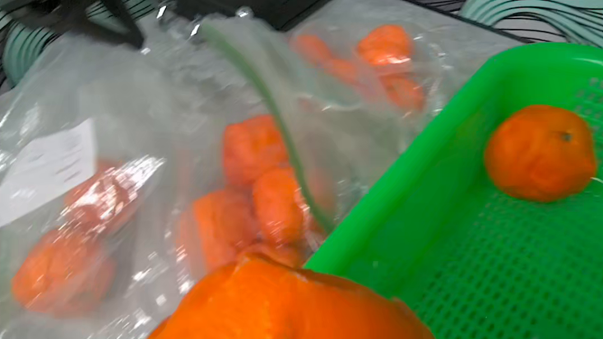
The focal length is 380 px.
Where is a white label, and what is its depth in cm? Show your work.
Position in the image: (54, 166)
Endpoints: (20, 151), (48, 201)
Apparent size = sqrt((48 - 20)**2 + (201 - 151)**2) = 57 px
True size ~ 4.5 cm
Distance = focal length * true size / apparent size = 380 * 4.5 / 57 = 30.0 cm
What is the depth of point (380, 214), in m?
0.259
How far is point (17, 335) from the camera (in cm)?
32.5
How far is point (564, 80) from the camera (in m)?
0.323
